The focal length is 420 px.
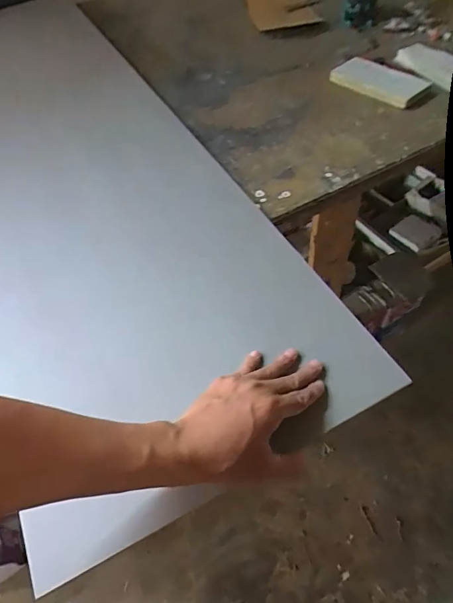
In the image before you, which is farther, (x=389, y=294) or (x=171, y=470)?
(x=389, y=294)

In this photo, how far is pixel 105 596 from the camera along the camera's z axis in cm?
101.4

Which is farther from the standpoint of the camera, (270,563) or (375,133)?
(270,563)

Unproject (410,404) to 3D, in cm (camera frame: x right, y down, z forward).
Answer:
(53.8, 30.3, 122.0)

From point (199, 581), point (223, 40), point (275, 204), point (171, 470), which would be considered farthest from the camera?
point (223, 40)

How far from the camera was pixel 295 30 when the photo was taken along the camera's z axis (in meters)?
0.912

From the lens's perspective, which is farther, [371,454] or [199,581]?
[371,454]

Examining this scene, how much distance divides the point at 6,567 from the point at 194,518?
479 mm

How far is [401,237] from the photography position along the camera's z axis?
1.402m

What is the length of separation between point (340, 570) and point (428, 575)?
0.674 ft

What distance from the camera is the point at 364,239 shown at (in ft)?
4.793

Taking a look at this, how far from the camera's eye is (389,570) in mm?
1012

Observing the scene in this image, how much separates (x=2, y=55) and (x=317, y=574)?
151.1cm

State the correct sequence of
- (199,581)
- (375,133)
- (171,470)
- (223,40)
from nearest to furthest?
(171,470), (375,133), (199,581), (223,40)

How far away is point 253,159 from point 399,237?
889 millimetres

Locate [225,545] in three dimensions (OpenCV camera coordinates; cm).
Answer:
(-0.3, 63.0, 107.6)

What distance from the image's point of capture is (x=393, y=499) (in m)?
1.103

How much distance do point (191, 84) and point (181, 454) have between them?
78.0 centimetres

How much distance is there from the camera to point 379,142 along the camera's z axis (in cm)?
69.7

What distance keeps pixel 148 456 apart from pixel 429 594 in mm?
1017

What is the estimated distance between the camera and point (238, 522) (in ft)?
3.617

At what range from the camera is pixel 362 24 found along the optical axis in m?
0.930

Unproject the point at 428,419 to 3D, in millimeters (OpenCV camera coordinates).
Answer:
(581, 339, 1197)
